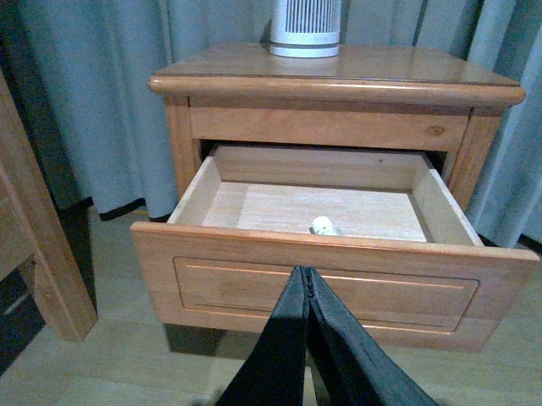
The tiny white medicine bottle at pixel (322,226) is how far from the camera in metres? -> 0.478
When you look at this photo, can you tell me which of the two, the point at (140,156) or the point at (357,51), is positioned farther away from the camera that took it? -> point at (140,156)
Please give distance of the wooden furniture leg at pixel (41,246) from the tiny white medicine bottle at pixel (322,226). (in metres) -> 0.464
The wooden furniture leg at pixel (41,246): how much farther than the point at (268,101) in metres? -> 0.095
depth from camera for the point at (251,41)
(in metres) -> 0.801
